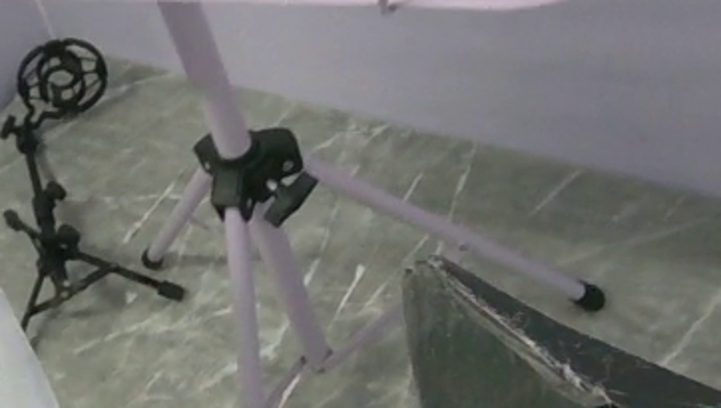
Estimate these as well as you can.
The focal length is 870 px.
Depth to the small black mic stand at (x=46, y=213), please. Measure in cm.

79.3 cm.

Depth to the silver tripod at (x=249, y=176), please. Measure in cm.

47.1 cm.

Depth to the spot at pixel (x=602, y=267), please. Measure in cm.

71.9 cm.

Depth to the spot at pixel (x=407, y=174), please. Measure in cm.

80.9 cm.

